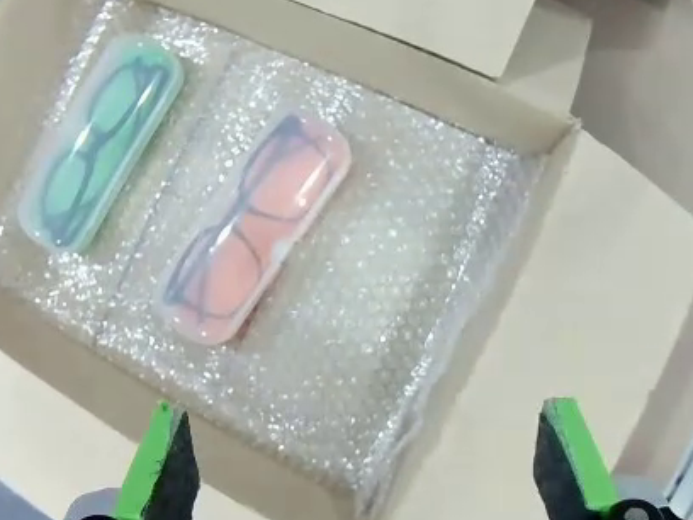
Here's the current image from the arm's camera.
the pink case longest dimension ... 17.4 centimeters
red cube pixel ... not in frame
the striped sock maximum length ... no striped sock visible
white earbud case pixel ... not in view
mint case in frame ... yes
